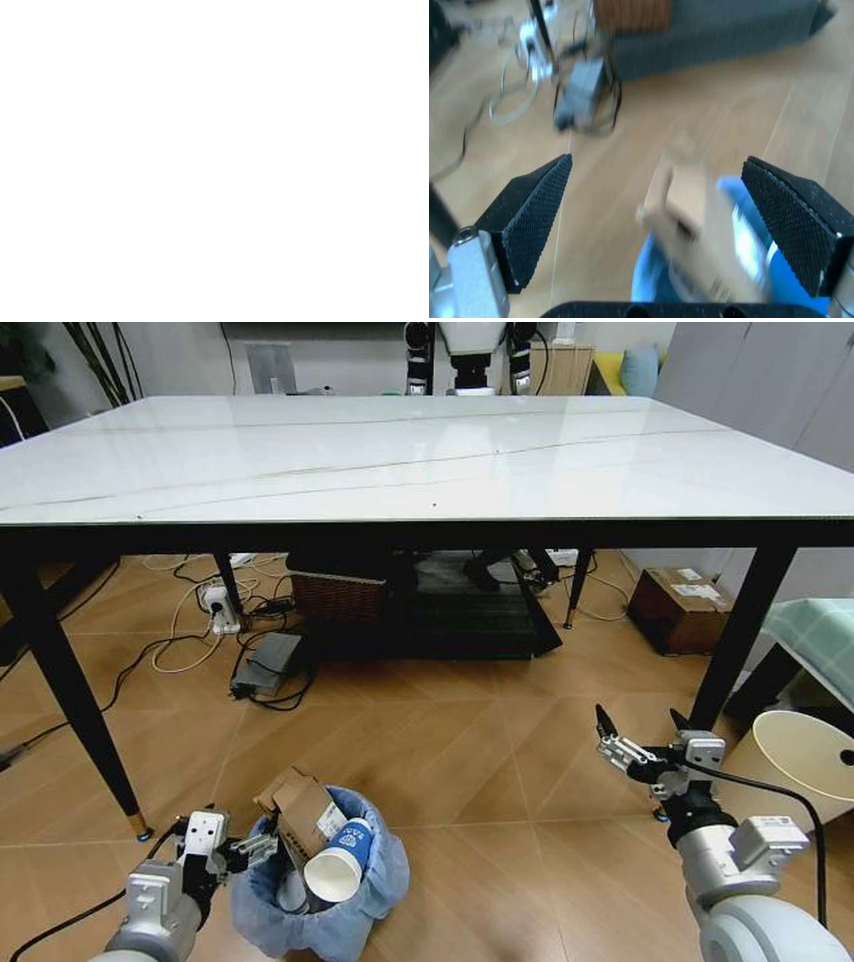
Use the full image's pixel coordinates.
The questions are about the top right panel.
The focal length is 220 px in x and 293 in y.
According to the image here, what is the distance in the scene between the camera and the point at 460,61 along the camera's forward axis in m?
1.189

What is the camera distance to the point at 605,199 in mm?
555

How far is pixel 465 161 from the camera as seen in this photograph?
728 millimetres

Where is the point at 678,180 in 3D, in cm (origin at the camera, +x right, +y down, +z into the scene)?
(3.9, 1.5, 20.9)

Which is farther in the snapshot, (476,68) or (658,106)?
(476,68)

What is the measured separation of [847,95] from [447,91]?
160.1cm

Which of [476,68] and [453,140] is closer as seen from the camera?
[453,140]

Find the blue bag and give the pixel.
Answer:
[752,245]

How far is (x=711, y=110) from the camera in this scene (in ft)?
2.246

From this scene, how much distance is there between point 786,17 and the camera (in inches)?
29.69

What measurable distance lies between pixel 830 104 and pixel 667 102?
19.03 inches

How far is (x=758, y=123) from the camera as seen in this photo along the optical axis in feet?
2.066

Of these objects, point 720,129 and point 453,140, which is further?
point 453,140

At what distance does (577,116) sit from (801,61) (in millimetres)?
801

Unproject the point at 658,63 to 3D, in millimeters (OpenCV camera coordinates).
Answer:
(75, -278, 813)

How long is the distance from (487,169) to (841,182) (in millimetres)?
989

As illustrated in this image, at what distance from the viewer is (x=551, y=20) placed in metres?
1.299

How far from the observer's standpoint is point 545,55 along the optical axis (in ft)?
2.960

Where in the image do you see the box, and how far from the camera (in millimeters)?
[694,226], 185 millimeters
